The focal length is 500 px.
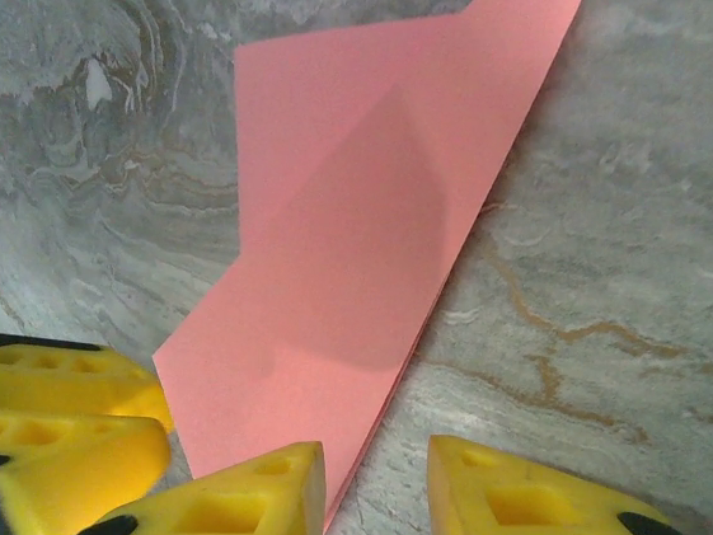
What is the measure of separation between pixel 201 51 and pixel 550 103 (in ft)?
0.35

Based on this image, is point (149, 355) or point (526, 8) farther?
point (149, 355)

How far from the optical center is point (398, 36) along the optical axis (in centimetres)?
10.1

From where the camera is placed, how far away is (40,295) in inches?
10.97

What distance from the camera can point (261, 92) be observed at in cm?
13.1

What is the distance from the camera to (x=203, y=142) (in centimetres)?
15.3

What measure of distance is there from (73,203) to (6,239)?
113mm

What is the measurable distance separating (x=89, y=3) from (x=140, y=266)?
99mm

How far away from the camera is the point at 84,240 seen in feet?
0.74

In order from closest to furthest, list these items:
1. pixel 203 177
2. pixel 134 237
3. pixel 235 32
1. pixel 235 32
2. pixel 203 177
3. pixel 134 237

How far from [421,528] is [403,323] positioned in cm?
5.2

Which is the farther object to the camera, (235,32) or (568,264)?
(235,32)

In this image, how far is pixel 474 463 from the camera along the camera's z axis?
0.262 ft

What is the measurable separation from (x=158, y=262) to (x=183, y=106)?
0.191 feet

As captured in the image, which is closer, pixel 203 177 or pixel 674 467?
pixel 674 467

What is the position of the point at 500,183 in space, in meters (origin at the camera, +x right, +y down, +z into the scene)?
(0.027, -0.016, 0.092)

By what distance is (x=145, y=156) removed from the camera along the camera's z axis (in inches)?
6.99

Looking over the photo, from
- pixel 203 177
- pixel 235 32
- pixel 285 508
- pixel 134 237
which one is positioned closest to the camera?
pixel 285 508

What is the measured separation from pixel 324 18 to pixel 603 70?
0.06m

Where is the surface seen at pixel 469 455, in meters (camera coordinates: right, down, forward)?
(0.019, 0.031, 0.081)

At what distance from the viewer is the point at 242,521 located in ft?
0.24

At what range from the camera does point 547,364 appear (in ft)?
0.30

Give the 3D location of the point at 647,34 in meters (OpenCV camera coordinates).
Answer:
(0.044, -0.035, 0.073)
